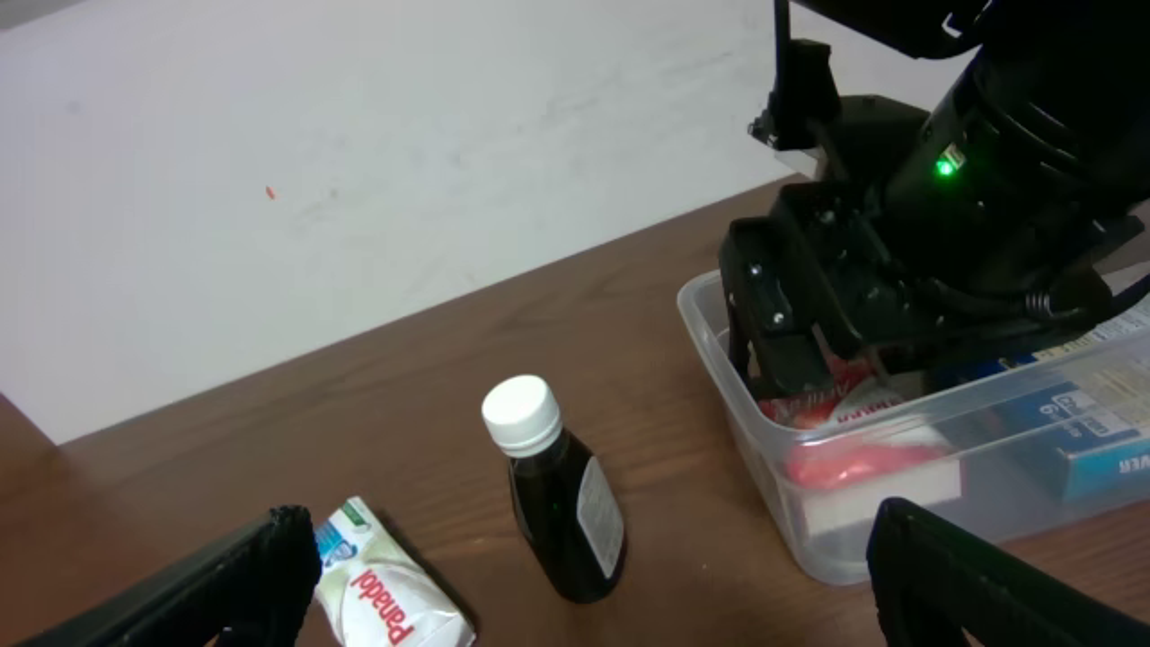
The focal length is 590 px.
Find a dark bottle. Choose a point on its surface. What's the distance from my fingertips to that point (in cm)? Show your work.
Where the fingertips would meet: at (573, 531), depth: about 9.5 cm
Dark bottle: at (565, 504), depth: about 25.0 cm
Forward = object depth - fingertip depth = 25.0 - 9.5 = 15.5 cm
Right of the fingertips: about -0.5 cm
Down from the fingertips: about 4.3 cm
Straight-line distance = sqrt(forward^2 + right^2 + down^2) = sqrt(15.5^2 + (-0.5)^2 + 4.3^2) = 16.1 cm
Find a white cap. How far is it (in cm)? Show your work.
Position in the image: (521, 407)
Edge pixels: (505, 381), (540, 452)
Span in the image = sqrt((540 - 505)^2 + (452 - 381)^2) = 79 px
True span: about 3.3 cm
Depth = focal length * true span / span in the image = 590 * 3.3 / 79 = 24.6 cm
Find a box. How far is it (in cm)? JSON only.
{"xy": [1012, 504], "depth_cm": 22.7}
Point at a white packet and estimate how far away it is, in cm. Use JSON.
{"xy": [385, 602], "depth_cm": 27.6}
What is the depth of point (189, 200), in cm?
54.3
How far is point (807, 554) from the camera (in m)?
0.242
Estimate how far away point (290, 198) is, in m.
0.555
